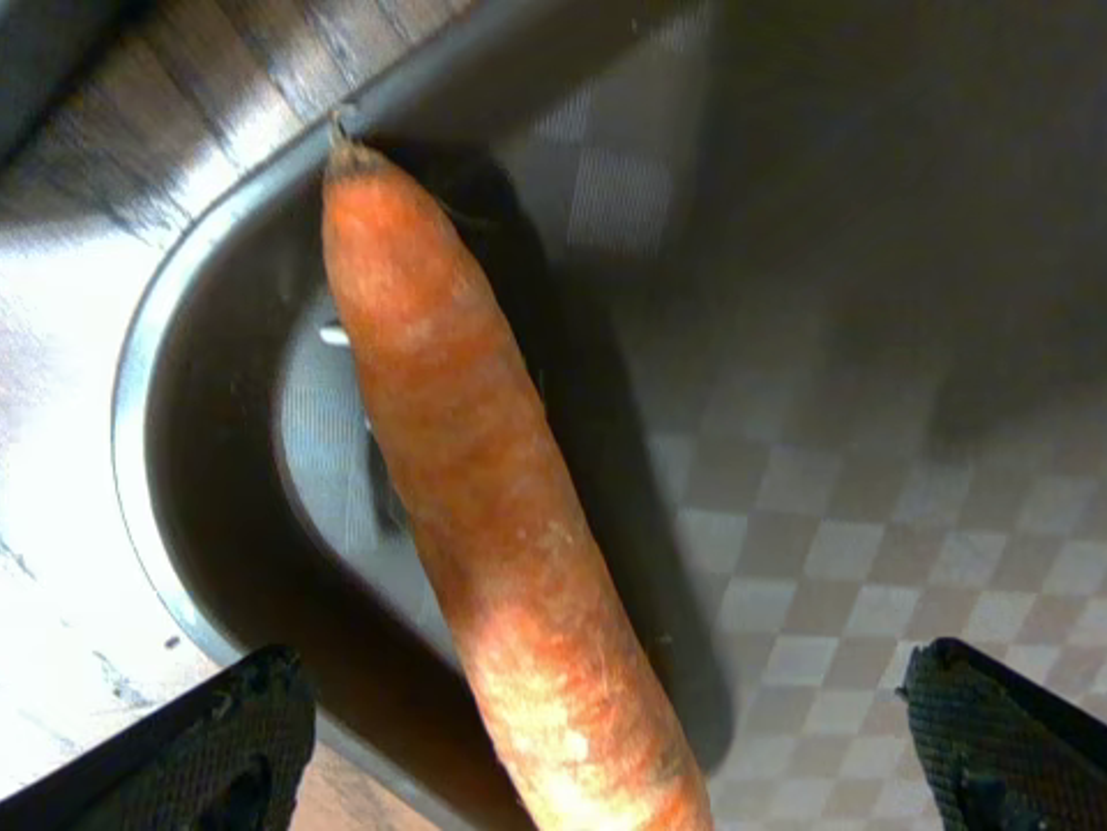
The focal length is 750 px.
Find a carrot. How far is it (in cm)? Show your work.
Location: (570, 700)
Opposite edges: (414, 529), (564, 465)
Size in the image = √((564 − 414)² + (529 − 465)²) = 163 px
Actual size ≈ 1.9 cm
Distance = focal length × actual size ÷ size in the image = 750 × 1.9 ÷ 163 = 8.7 cm
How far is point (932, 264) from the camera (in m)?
0.11
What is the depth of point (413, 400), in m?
0.08
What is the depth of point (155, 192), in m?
0.09
